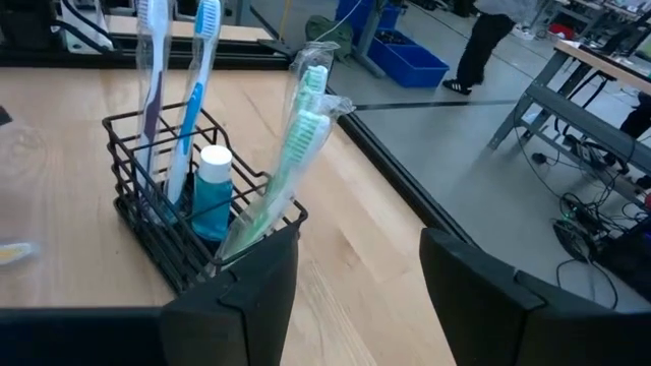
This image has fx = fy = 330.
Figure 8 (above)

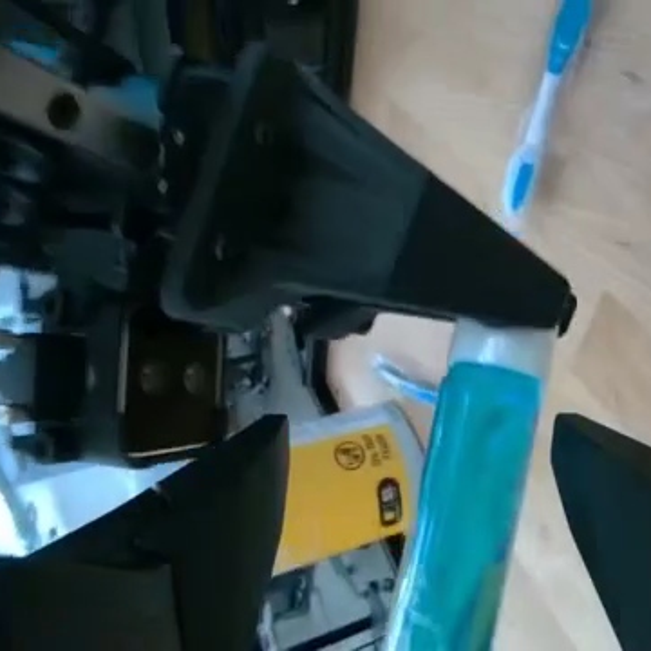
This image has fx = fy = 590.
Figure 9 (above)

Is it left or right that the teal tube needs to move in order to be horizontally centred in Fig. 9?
left

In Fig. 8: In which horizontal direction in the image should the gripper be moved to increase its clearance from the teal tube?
right

